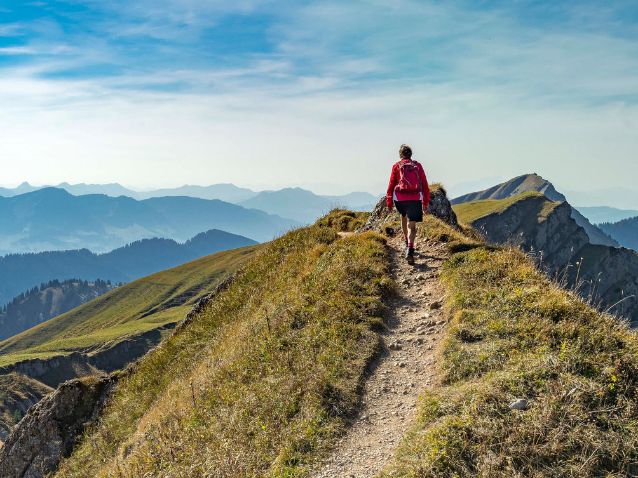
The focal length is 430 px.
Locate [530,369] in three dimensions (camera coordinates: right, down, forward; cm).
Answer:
(372, 231, 788)

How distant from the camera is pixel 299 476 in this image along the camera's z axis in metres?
7.12

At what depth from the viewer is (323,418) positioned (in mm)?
8526

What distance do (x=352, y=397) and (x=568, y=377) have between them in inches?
155

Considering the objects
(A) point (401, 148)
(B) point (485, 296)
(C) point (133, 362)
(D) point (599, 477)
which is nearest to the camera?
(D) point (599, 477)

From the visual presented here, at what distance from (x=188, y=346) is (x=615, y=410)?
15504 mm

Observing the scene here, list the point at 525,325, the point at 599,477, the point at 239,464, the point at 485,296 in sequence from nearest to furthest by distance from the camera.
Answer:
1. the point at 599,477
2. the point at 239,464
3. the point at 525,325
4. the point at 485,296

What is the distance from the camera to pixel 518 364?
8175mm

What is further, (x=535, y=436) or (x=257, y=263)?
(x=257, y=263)

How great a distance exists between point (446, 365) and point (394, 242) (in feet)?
27.3

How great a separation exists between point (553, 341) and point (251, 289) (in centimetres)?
1357

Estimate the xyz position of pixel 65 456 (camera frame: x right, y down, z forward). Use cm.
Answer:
(-1020, 877, 1692)

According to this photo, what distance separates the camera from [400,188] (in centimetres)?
1457

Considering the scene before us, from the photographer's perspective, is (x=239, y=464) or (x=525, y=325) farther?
(x=525, y=325)

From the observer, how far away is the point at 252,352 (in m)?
12.3

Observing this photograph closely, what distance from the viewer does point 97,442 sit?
15.9 m

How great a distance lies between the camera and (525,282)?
35.9 feet

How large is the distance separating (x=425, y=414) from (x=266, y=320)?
728 centimetres

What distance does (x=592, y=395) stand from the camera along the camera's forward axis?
7084 mm

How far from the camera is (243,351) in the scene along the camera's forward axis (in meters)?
12.7

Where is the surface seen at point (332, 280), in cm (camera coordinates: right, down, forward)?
(42, 135, 1394)

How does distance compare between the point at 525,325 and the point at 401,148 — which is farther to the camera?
the point at 401,148

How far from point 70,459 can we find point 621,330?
59.5 feet
